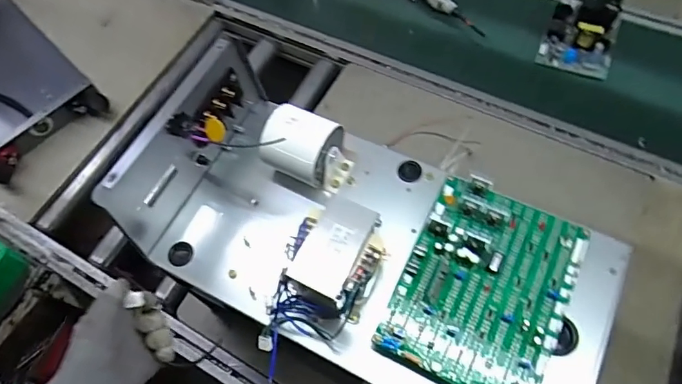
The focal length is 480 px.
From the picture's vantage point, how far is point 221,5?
42.08 inches

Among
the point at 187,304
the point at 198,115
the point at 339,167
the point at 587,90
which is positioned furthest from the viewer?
the point at 587,90

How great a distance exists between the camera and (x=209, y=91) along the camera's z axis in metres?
0.535

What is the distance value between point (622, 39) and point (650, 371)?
0.601 m

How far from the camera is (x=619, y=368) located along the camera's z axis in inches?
27.13

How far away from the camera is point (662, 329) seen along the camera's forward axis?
0.713m

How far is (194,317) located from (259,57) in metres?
0.563

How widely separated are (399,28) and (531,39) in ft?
0.871

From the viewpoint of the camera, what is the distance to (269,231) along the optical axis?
0.586m

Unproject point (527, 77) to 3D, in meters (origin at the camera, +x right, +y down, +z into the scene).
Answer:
(0.365, -0.225, 0.944)

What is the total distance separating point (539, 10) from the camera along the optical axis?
97.3 cm

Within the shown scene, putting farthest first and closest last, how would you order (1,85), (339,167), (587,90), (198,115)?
1. (1,85)
2. (587,90)
3. (339,167)
4. (198,115)

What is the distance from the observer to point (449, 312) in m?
0.487

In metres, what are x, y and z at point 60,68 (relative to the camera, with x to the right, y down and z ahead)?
(-0.624, -0.274, 1.040)

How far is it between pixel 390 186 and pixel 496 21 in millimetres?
572

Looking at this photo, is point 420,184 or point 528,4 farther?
point 528,4

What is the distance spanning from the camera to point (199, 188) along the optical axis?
59.8cm

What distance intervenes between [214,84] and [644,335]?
698 millimetres

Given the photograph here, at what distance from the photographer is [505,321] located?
47.9 centimetres

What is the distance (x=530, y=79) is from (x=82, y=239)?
3.045 feet

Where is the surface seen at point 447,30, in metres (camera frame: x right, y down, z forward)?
(0.221, -0.337, 0.996)

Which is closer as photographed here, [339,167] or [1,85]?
[339,167]

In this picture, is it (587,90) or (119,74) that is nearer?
(587,90)
